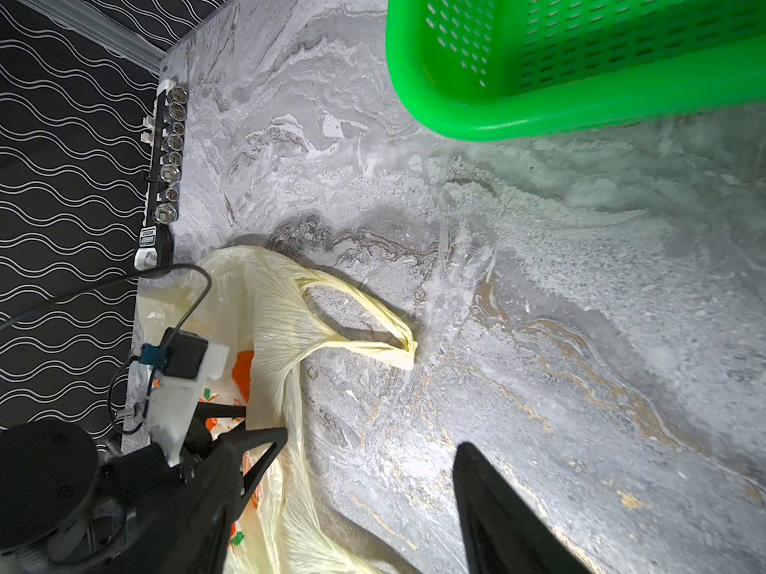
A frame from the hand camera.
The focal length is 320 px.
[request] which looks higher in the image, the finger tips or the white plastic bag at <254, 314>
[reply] In the image, the white plastic bag at <254, 314> appears higher than the finger tips.
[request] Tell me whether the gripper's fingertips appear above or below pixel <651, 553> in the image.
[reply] In the image, the gripper's fingertips are above pixel <651, 553>.
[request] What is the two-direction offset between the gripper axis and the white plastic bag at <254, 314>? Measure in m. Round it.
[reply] Shift 0.11 meters left and 0.10 meters down.
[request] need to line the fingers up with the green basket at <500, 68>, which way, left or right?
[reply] Right!
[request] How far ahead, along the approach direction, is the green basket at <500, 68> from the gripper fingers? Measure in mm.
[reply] Looks like 196 millimeters.
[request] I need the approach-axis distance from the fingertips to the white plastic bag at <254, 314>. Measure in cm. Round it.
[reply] Roughly 24 centimeters.
